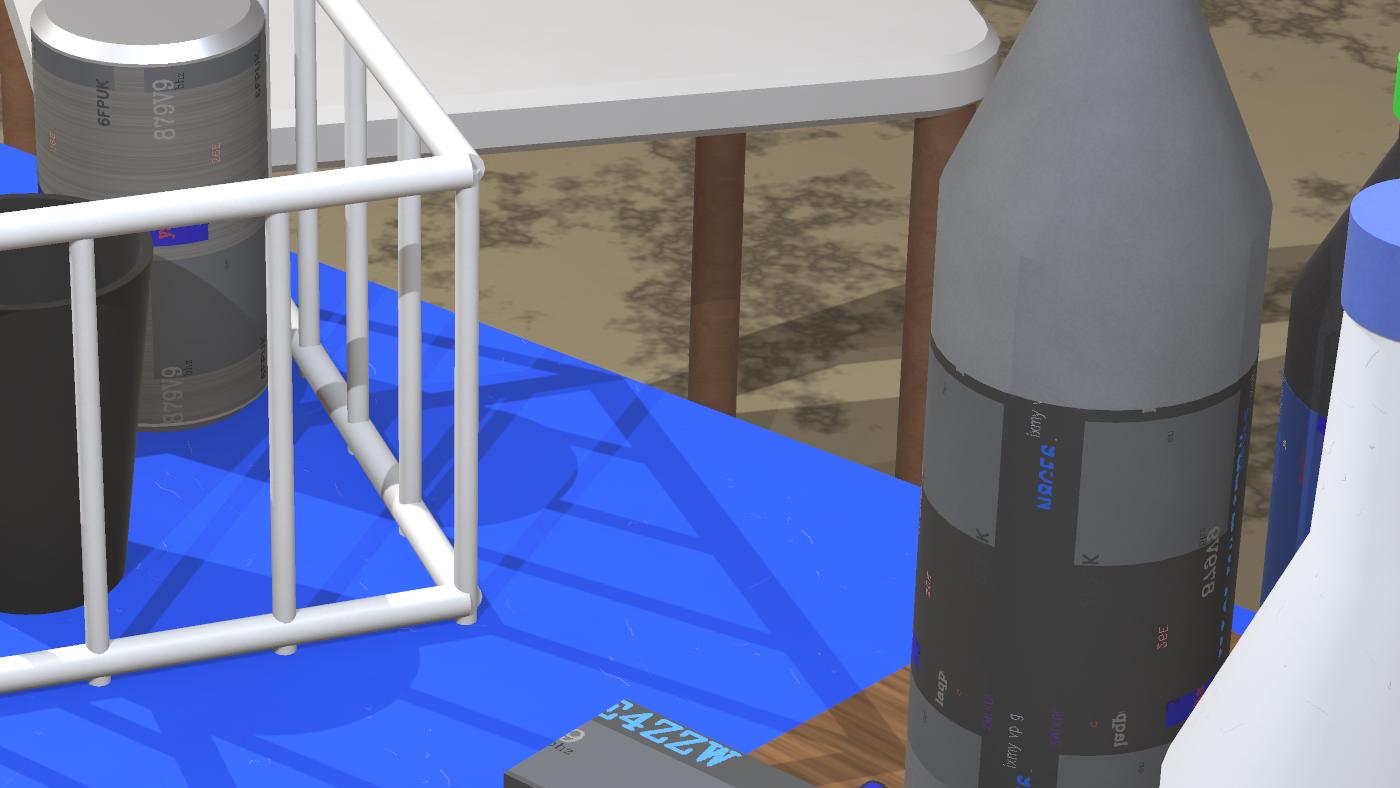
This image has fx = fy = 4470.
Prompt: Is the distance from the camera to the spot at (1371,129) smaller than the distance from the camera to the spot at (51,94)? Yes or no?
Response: no

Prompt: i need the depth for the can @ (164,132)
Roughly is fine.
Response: Estimated at 1.2 m.

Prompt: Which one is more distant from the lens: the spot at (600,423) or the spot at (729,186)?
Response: The farther one is the spot at (729,186).

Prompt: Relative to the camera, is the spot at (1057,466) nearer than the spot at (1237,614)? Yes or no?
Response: yes

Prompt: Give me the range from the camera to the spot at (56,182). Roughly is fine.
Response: Roughly 1.3 m from the viewpoint.

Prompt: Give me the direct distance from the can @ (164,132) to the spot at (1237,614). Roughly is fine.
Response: The distance is about 0.3 m.

